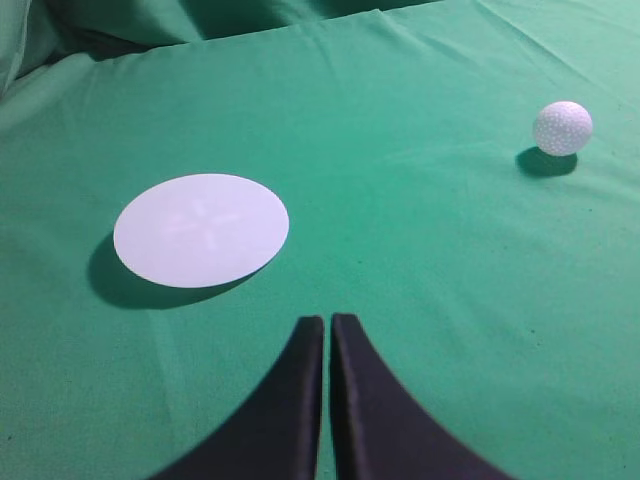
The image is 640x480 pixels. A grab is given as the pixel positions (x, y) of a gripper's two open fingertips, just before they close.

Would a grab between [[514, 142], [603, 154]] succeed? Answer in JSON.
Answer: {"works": true}

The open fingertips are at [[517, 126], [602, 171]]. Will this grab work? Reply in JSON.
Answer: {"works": true}

